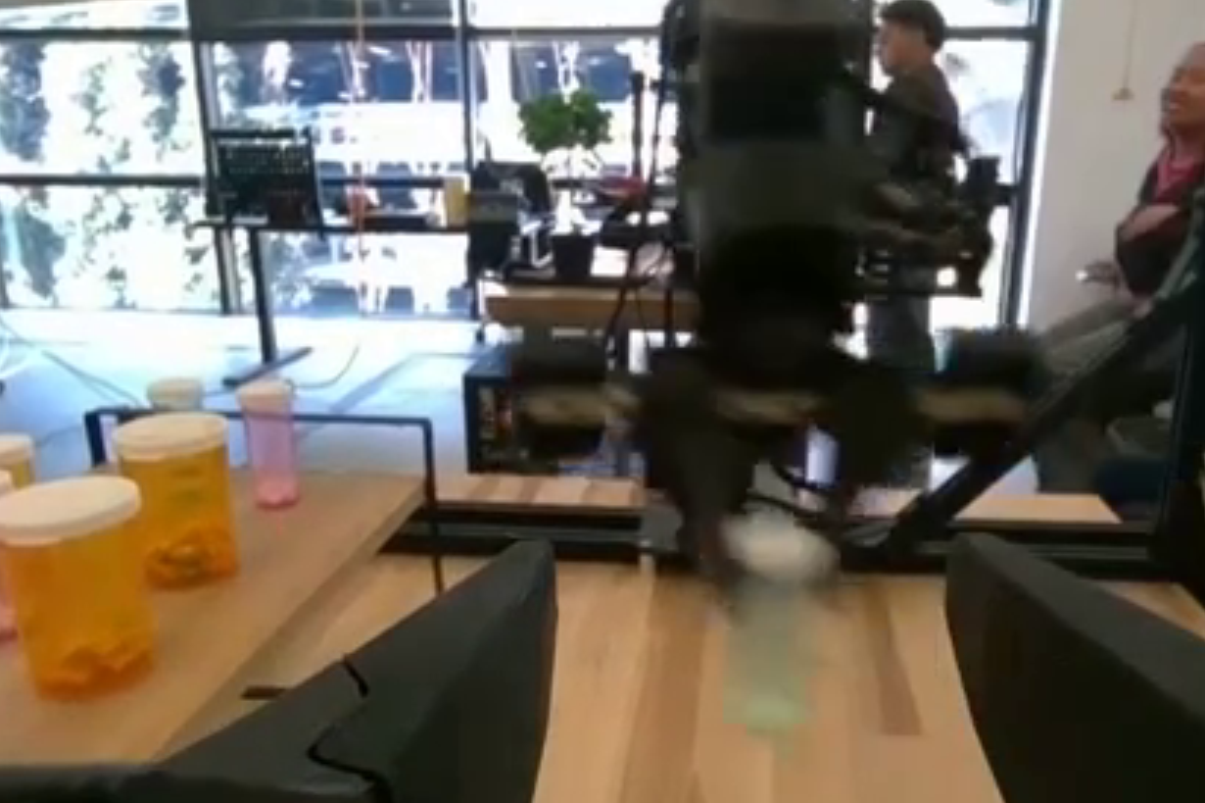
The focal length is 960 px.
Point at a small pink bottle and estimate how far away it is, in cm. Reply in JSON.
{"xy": [263, 395], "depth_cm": 47.7}
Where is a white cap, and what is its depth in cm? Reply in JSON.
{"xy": [60, 510], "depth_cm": 31.3}
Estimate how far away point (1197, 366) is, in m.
0.701
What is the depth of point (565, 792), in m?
0.506
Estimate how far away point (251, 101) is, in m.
4.265
